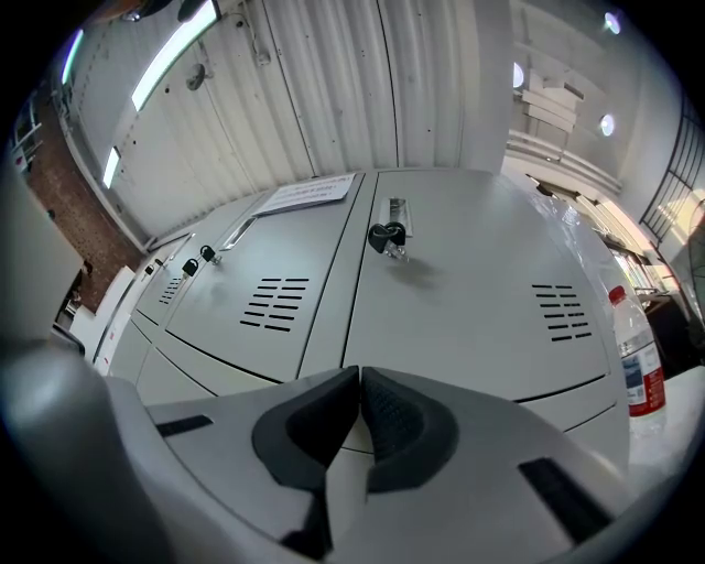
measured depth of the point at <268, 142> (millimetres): 1093
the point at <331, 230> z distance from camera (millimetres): 218
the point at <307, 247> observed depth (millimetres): 205
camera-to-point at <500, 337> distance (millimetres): 102
